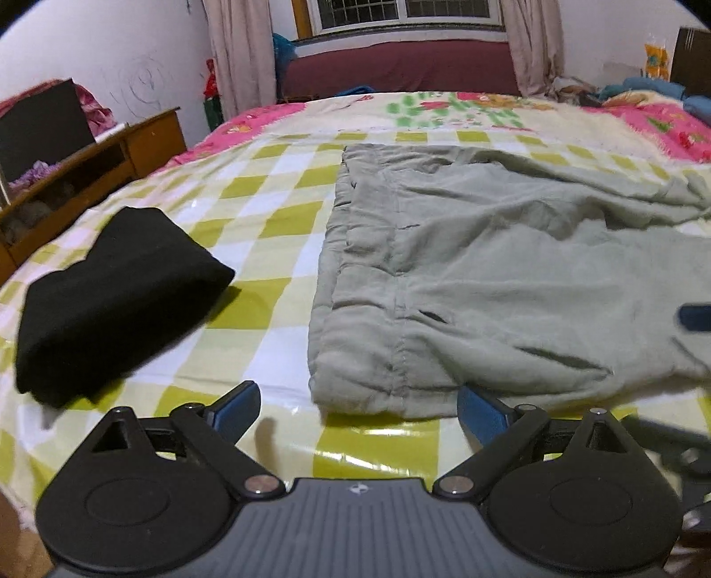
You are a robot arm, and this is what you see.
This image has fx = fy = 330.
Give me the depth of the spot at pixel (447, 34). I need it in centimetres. Its depth is about 162.1 centimetres.
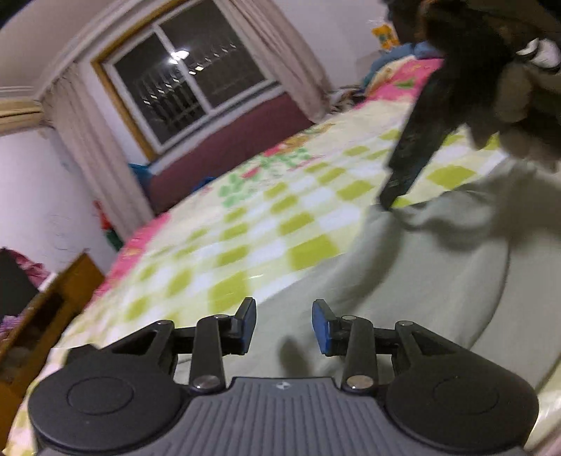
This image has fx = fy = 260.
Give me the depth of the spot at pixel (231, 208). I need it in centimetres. Its depth is about 68.7 centimetres.
